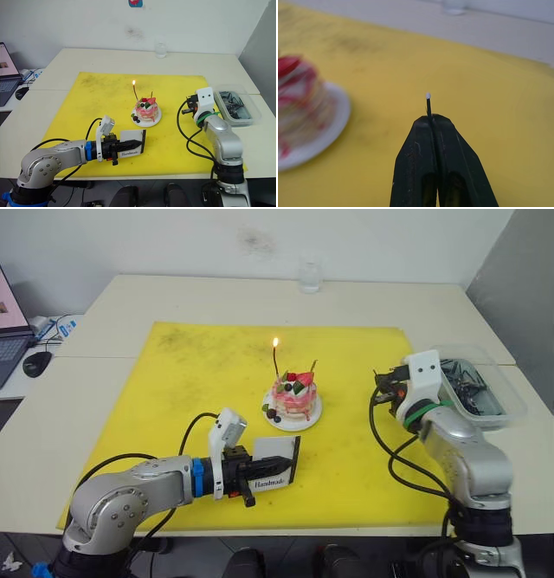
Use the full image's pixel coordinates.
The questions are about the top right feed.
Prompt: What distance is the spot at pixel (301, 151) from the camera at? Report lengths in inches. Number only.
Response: 6.4

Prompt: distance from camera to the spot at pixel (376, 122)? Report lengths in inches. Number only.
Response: 8.0

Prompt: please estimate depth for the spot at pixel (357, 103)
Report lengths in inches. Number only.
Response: 8.8

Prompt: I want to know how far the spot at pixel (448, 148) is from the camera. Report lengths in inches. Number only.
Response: 2.6

